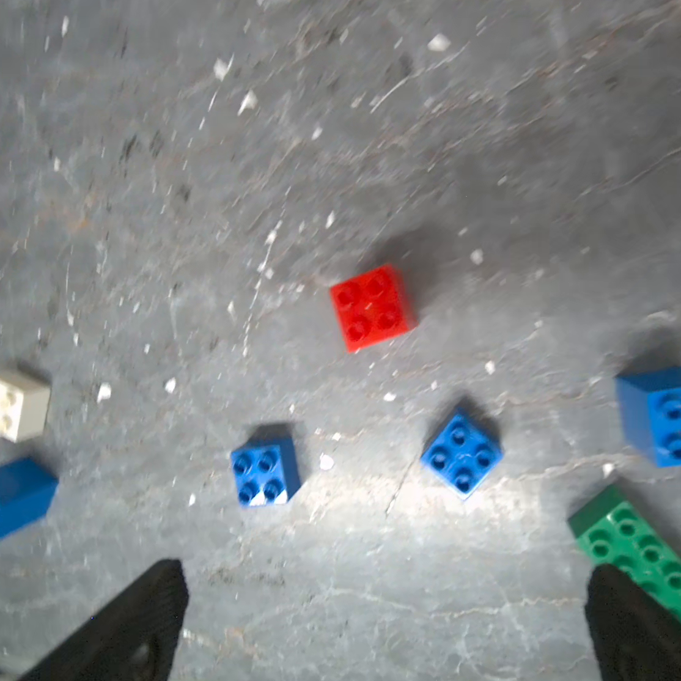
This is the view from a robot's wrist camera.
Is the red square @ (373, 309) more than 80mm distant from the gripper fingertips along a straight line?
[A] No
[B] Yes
[B] Yes
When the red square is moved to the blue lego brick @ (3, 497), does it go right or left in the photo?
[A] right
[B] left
[B] left
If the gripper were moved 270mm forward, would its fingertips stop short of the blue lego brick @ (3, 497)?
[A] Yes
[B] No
[B] No
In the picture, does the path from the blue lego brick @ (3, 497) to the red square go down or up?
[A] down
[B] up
[B] up
